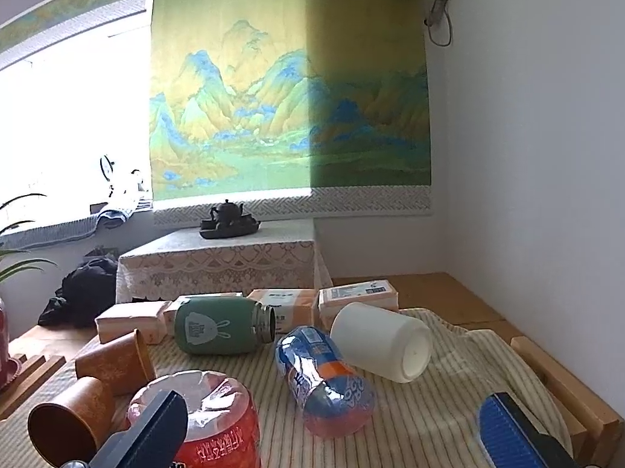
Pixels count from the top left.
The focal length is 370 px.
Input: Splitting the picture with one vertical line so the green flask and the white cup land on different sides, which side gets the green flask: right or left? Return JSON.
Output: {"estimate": "left"}
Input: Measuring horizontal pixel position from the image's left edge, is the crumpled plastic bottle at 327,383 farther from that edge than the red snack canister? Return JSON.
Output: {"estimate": "yes"}
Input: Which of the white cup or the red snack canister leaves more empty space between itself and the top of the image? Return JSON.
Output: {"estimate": "the red snack canister"}
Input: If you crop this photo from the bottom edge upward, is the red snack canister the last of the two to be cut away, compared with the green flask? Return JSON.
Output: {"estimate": "no"}
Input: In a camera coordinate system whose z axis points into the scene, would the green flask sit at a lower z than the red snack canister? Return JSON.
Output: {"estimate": "no"}
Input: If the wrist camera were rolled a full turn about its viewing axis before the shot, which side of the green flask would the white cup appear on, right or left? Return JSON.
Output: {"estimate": "right"}
